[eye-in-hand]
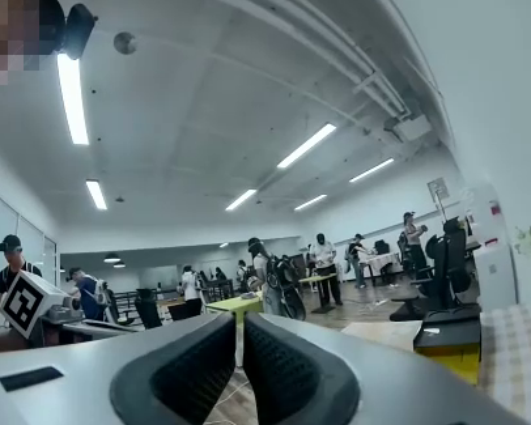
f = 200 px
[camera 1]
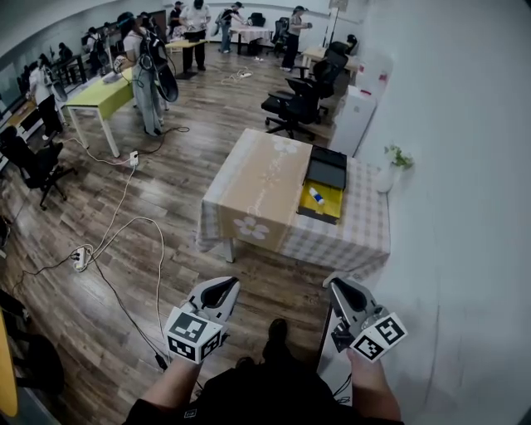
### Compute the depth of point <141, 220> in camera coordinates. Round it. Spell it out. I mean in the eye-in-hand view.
Four hundred fifty-eight centimetres

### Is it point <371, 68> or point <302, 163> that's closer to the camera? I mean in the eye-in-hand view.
Point <371, 68>

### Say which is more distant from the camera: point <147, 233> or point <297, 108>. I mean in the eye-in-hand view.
Point <147, 233>

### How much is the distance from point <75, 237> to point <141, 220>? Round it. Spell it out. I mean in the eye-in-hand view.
One hundred seventy-nine centimetres

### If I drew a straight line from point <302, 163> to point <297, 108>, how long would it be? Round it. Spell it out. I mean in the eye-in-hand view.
One hundred ninety-three centimetres

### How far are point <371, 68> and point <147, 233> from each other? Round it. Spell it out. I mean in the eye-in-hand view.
Five hundred fifty-one centimetres

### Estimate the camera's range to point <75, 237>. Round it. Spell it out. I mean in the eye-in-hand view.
Three hundred fifty-three centimetres

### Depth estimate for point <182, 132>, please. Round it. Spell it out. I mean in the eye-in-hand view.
Three hundred twenty-nine centimetres

